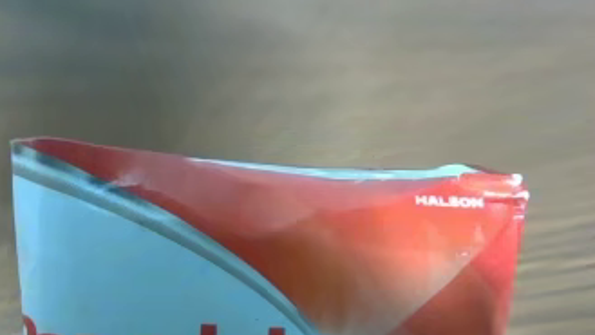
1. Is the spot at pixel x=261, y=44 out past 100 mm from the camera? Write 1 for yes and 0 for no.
1
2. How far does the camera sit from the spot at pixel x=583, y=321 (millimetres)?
About 276 mm from the camera.
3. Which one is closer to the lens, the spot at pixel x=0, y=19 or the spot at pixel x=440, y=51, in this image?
The spot at pixel x=0, y=19 is in front.
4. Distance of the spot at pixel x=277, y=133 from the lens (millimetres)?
About 268 mm.
